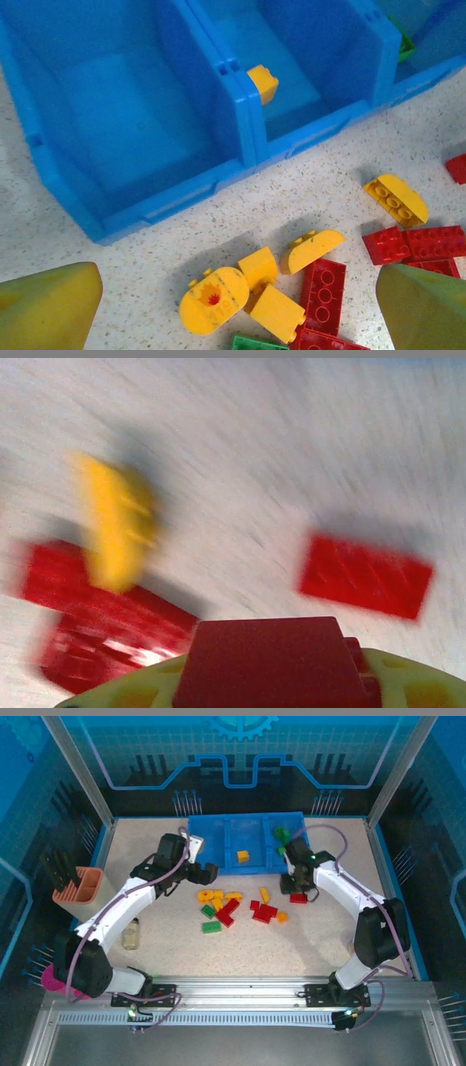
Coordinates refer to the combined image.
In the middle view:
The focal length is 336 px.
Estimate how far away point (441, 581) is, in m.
0.185
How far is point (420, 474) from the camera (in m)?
0.177
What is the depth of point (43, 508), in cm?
18.6
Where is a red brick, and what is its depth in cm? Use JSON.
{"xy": [274, 678], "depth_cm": 7.1}
